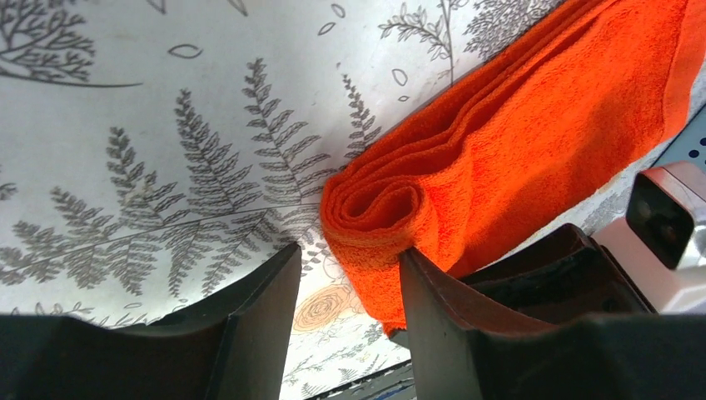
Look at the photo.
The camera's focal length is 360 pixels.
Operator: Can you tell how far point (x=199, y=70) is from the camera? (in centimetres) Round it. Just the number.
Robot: 9
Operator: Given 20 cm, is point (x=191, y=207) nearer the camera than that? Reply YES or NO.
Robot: YES
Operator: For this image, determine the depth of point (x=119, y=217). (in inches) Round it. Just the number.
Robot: 4
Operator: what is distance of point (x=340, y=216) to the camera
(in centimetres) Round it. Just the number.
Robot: 13
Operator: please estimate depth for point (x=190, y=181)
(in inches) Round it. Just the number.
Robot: 4
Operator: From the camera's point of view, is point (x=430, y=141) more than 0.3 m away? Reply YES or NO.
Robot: NO
